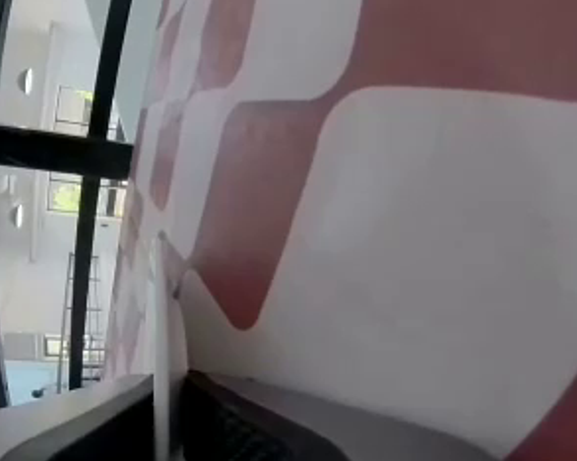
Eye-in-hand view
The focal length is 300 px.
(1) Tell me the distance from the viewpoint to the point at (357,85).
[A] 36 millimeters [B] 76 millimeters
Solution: [B] 76 millimeters
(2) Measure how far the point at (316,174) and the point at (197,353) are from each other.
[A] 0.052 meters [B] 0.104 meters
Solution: [B] 0.104 meters
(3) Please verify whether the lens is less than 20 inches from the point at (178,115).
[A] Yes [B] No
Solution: [A] Yes
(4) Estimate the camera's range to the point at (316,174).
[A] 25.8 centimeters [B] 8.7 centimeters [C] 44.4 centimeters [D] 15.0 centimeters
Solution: [B] 8.7 centimeters
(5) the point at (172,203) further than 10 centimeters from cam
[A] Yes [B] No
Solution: [A] Yes
